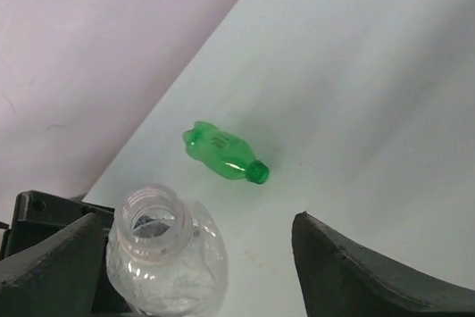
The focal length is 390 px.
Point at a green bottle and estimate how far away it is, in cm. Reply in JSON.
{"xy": [217, 147], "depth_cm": 54.7}
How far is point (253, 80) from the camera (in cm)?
65.3
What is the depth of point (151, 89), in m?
0.81
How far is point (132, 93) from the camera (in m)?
0.80
